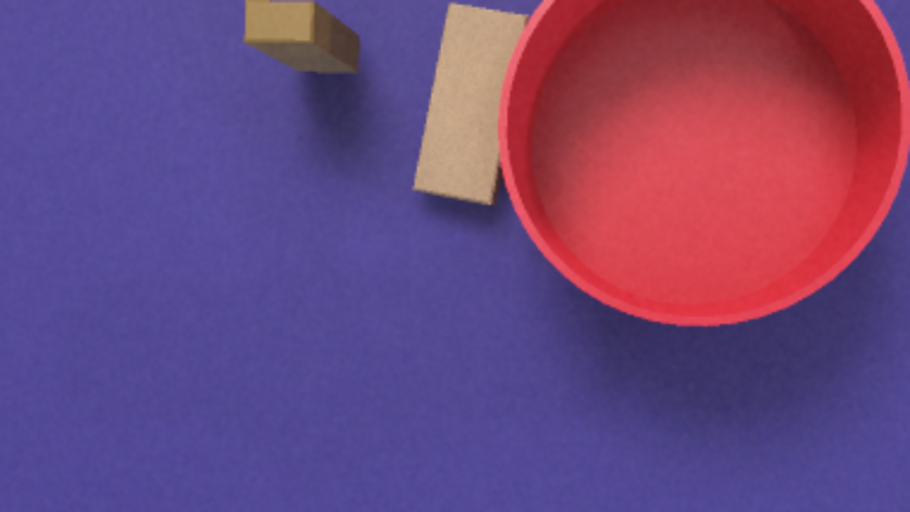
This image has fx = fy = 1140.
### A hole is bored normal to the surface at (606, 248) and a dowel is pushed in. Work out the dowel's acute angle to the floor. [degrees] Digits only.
90

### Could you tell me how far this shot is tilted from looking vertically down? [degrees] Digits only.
10

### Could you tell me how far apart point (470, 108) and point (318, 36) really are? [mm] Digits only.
58

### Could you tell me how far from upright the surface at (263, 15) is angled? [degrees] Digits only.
88

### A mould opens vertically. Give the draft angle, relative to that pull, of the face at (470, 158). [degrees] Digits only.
90

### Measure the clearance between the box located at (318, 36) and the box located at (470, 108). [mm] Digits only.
29

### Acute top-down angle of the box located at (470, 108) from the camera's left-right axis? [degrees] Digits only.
79

